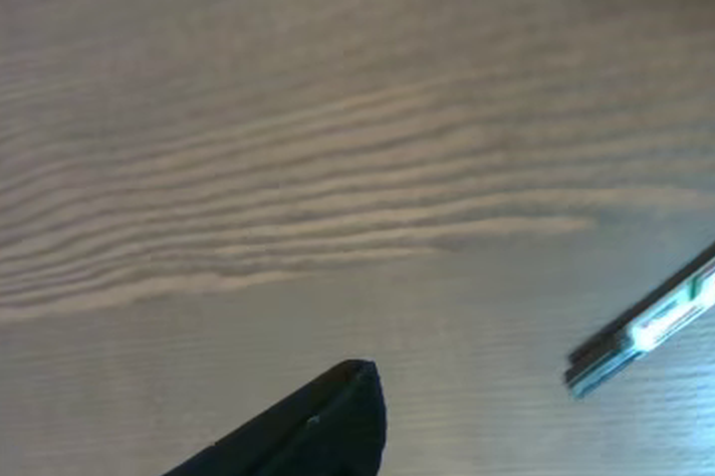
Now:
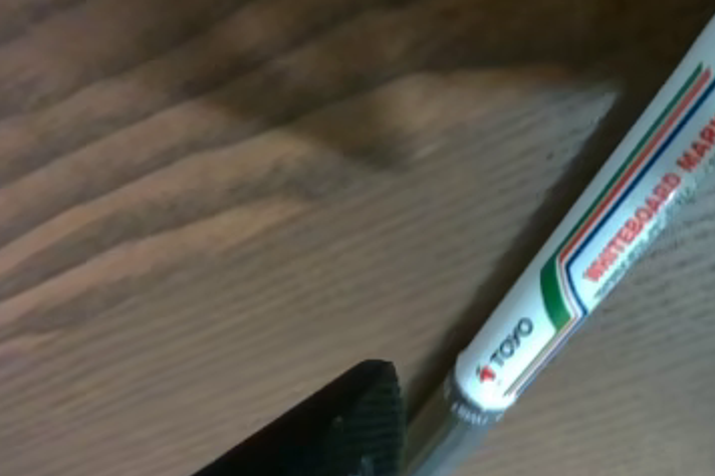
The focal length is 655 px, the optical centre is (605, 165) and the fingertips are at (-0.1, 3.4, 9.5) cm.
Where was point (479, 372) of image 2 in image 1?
[642, 324]
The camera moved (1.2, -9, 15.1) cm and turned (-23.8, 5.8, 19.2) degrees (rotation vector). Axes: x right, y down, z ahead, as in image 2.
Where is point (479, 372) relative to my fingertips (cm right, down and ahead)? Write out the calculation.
Same point in image 1: (642, 324)
Lens distortion: small
Corrected for the turn = (642, 324) rotated by (23.8, -5.8, -19.2) degrees = (580, 43)
Shift in y = 43 - 372 = -329 px
Pixels from centre = 43 - 165 = -122 px
Depth = (focal length × move down - pixels from centre × move ahead) / shift = (655 × (-9) - (-122) × 15.1) / (-329) = (-5895 - (-1842.2)) / (-329) = -4052.8 / (-329) = 12.3 cm
Right of the camera = (x - centre x) × depth / focal length = (479 - 605) × 12.3 / 655 = -2.4 cm
Down from the camera = (y - centre y) × depth / focal length = (372 - 165) × 12.3 / 655 = 3.9 cm
Offset = (right, down, depth) - fingertips = (-2.4, 3.9, 12.3) - (-0.1, 3.4, 9.5) = (-2.3, 0.5, 2.8) cm
Between the fingers? no
